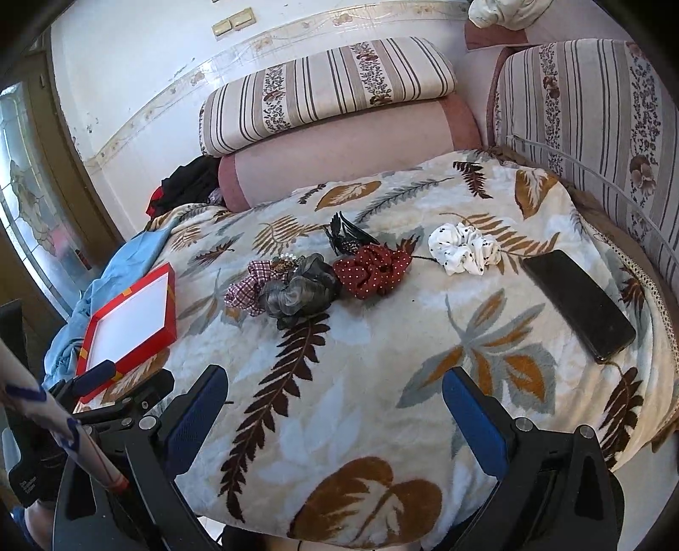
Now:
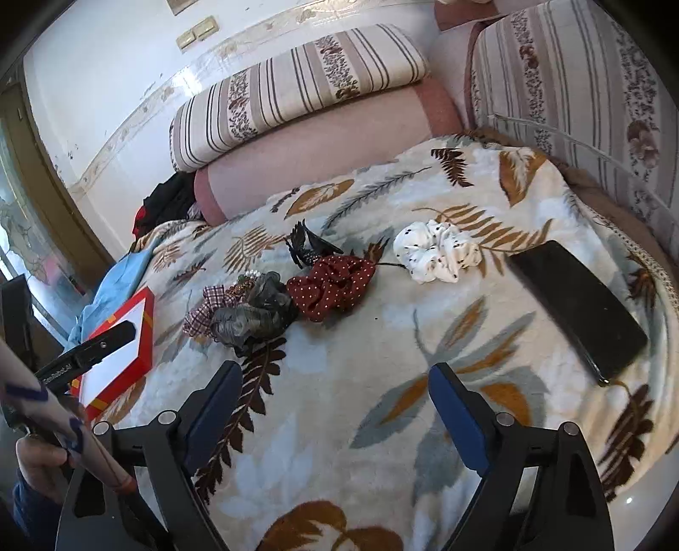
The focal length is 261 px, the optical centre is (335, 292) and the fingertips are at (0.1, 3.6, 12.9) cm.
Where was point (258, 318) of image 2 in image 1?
[312, 290]
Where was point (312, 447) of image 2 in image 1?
[360, 409]
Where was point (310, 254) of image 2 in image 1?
[349, 242]
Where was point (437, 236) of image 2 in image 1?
[465, 237]
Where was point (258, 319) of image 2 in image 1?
[312, 291]
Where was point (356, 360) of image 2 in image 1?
[397, 333]
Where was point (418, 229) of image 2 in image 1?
[450, 229]
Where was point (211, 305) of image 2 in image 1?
[258, 278]
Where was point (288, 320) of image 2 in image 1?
[332, 297]
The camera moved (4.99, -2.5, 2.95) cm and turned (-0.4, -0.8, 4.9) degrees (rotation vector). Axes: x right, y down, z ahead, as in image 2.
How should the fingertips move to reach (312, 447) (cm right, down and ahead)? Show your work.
Same point in image 1: (360, 409)
Lens distortion: too large to triangulate
Depth ≈ 17.3 cm
Right of the camera ≈ -1.8 cm
Down from the camera ≈ 11.9 cm
From the fingertips = (right, down, depth) - fingertips = (-1.8, 11.9, 17.3) - (0.1, 3.6, 12.9) = (-1.9, 8.3, 4.4) cm
Between the fingers? no
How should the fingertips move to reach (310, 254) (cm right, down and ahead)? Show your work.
Same point in image 1: (349, 242)
Lens distortion: small
With the camera's turn undone = (349, 242) rotated by (0.4, 0.8, -4.9) degrees = (348, 239)
Disparity in x = 348 - 310 = 38 px
Pixels from centre = 348 - 335 = 13 px
Depth = (focal length * move right - pixels from centre * move ahead) / disparity = (261 * 4.99 - 13 * 2.95) / 38 = (1302.39 - 38.35) / 38 = 1264.04 / 38 = 33.3 cm
Right of the camera = (x - centre x) * depth / focal length = (310 - 335) * 33.3 / 261 = -3.2 cm
Down from the camera = (y - centre y) * depth / focal length = (254 - 292) * 33.3 / 261 = -4.8 cm
From the fingertips = (right, down, depth) - fingertips = (-3.2, -4.8, 33.3) - (0.1, 3.6, 12.9) = (-3.3, -8.4, 20.4) cm
Between the fingers? no
